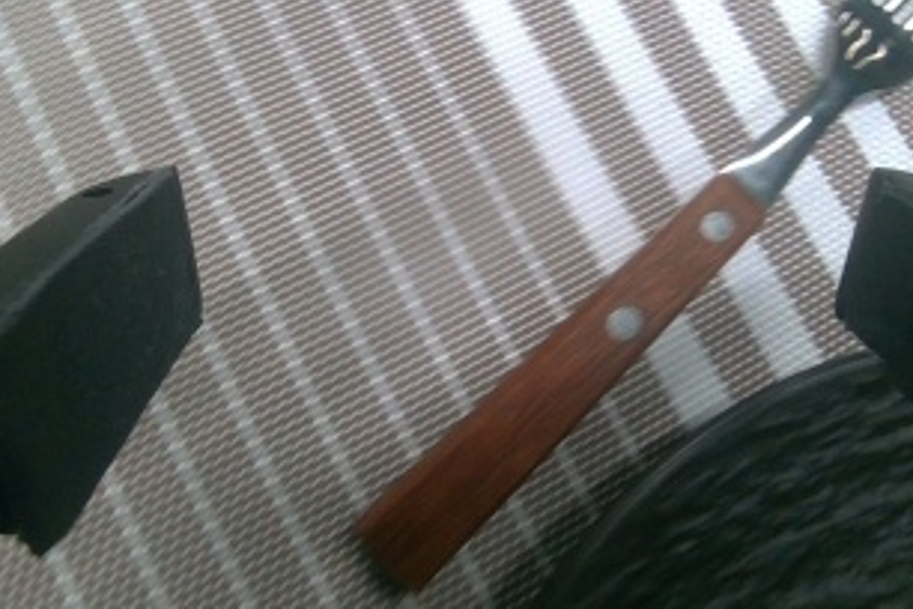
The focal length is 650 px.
distance camera to the round black slate plate: 112 mm
distance the round black slate plate at (x=821, y=503) to the fork at (x=902, y=16): 113 mm
length (the reddish wooden handle): 100 mm
closest between the reddish wooden handle and the fork: The reddish wooden handle
